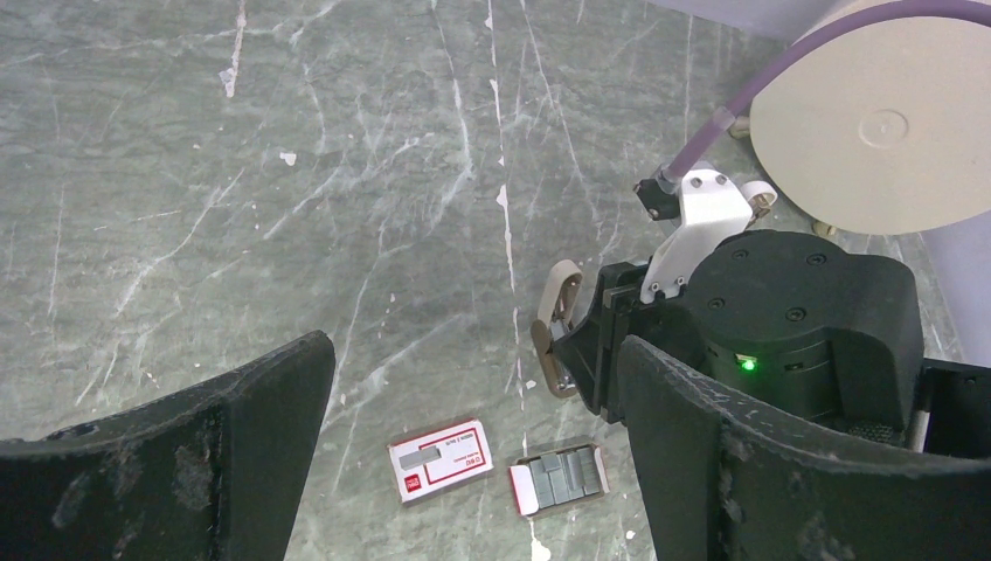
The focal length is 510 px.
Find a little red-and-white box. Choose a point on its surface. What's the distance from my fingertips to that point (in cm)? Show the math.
Where the fingertips would meet: pixel (473, 343), depth ≈ 14.9 cm
Little red-and-white box: pixel (445, 456), depth ≈ 35.1 cm
Forward = object depth - fingertip depth = 35.1 - 14.9 = 20.2 cm
Right of the fingertips ≈ -2.8 cm
Down from the fingertips ≈ 10.3 cm
Distance = sqrt(forward^2 + right^2 + down^2) = sqrt(20.2^2 + (-2.8)^2 + 10.3^2) = 22.8 cm
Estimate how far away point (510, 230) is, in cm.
44.1
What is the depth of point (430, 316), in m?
0.393
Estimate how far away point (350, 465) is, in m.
0.342
